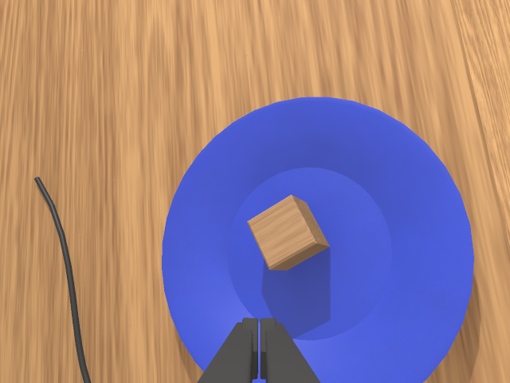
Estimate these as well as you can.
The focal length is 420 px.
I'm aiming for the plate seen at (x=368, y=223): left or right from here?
Right
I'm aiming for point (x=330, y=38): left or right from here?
Right
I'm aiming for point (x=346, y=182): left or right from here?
Right
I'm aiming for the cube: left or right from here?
Right
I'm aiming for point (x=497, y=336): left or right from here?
Right
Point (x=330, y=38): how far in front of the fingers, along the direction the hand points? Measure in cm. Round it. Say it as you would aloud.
Fourteen centimetres
